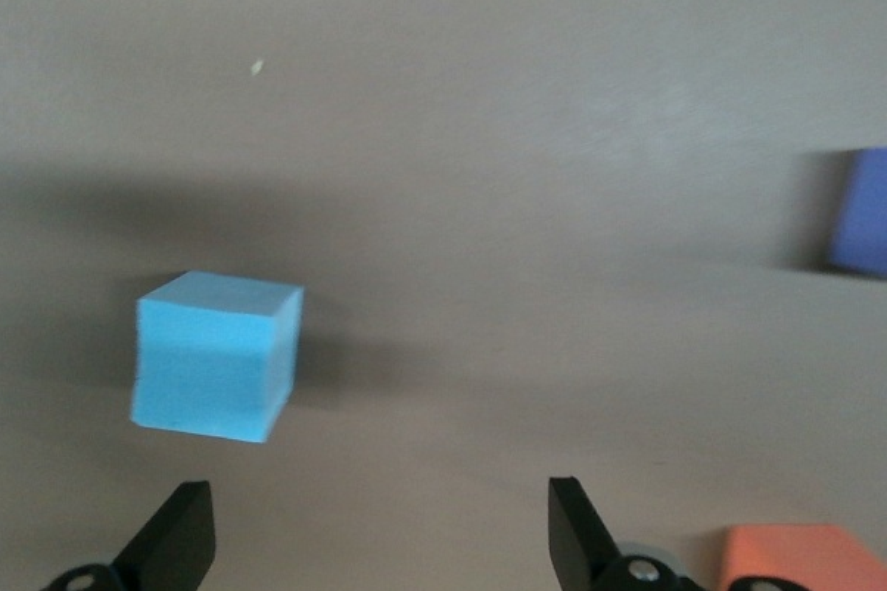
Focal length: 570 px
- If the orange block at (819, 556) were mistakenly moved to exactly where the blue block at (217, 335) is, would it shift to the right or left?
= left
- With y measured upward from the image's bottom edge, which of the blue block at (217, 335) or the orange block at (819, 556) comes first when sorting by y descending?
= the blue block
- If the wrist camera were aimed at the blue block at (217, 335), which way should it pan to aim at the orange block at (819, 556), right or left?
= right
